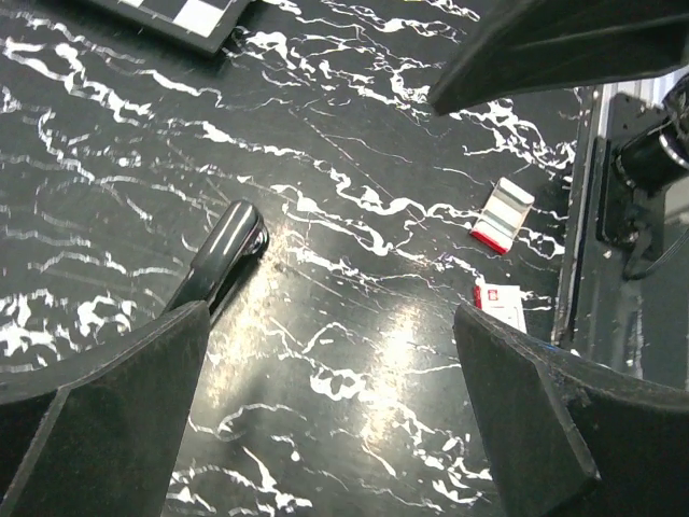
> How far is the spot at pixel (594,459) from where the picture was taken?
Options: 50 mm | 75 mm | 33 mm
75 mm
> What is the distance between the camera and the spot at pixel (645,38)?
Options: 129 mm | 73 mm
129 mm
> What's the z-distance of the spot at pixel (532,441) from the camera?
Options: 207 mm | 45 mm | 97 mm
97 mm
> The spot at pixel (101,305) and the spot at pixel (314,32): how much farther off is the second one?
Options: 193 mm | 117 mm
117 mm
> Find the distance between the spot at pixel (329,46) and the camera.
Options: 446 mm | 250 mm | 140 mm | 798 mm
446 mm
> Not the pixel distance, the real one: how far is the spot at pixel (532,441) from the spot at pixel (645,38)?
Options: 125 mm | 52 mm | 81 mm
125 mm
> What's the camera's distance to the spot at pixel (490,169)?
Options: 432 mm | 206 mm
432 mm
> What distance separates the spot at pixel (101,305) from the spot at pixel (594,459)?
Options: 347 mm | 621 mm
347 mm
